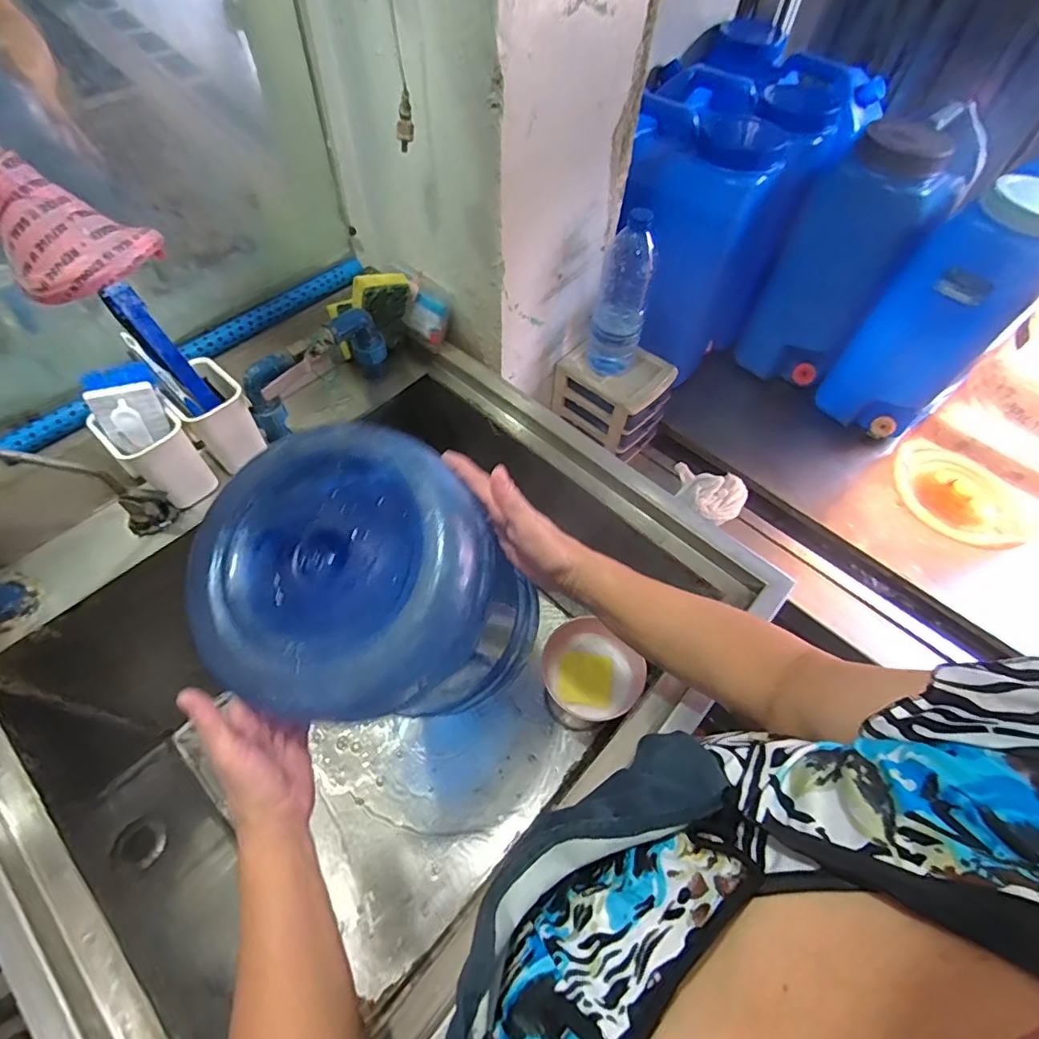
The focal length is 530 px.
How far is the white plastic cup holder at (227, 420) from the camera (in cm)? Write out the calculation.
Edges: (190, 362), (263, 451)
Physical size ≈ 13.7 cm
Size in pixels = sqrt((263 - 190)^2 + (451 - 362)^2) = 115 px
Depth = focal length * physical size / size in pixels = 530 * 13.7 / 115 = 63.1 cm
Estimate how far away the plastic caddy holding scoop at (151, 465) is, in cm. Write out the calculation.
Edges: (90, 414), (180, 510)
Physical size ≈ 15.1 cm
Size in pixels = sqrt((180 - 90)^2 + (510 - 414)^2) = 132 px
Depth = focal length * physical size / size in pixels = 530 * 15.1 / 132 = 60.6 cm
